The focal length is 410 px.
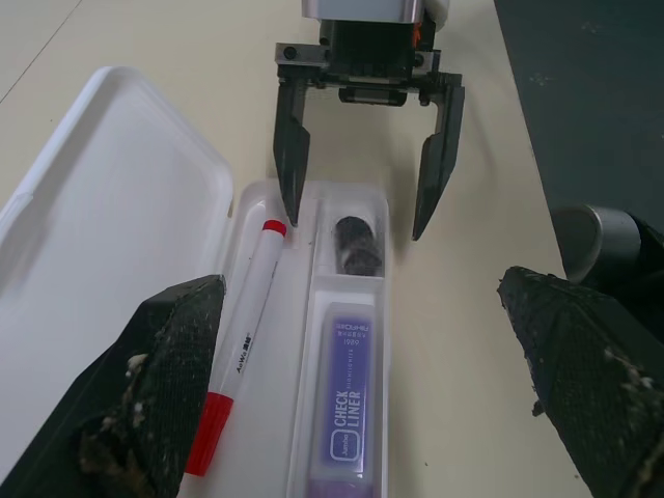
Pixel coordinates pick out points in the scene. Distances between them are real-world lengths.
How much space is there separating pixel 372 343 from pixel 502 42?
0.983 ft

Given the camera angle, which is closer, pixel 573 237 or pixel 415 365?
pixel 415 365

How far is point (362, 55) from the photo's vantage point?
18.5cm

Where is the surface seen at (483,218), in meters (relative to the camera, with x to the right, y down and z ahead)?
(0.089, -0.019, 0.240)

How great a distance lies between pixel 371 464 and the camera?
163 mm

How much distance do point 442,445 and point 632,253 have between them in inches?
11.82

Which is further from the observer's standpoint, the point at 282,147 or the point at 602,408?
the point at 282,147

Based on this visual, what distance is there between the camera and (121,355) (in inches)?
2.51

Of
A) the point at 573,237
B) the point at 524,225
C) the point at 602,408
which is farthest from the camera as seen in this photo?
the point at 573,237

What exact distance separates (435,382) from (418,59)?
150mm

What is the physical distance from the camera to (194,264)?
0.231 metres

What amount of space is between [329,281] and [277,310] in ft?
0.099

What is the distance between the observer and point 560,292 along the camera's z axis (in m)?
0.079

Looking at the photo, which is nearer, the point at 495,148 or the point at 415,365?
the point at 415,365

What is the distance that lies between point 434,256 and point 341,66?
10.9cm

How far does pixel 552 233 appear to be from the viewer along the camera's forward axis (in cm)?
23.4

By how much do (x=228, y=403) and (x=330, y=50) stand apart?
0.164 metres

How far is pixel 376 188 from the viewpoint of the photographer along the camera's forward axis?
0.243 meters

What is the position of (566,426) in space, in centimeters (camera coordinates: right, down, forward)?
(4.4, 3.3, 7.5)

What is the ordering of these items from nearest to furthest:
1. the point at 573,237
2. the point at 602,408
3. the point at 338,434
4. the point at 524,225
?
the point at 602,408
the point at 338,434
the point at 524,225
the point at 573,237

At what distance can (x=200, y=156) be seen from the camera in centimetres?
24.9

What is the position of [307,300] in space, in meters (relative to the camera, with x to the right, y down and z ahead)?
(-0.012, 0.026, 0.212)

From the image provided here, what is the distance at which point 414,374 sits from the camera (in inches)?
7.68
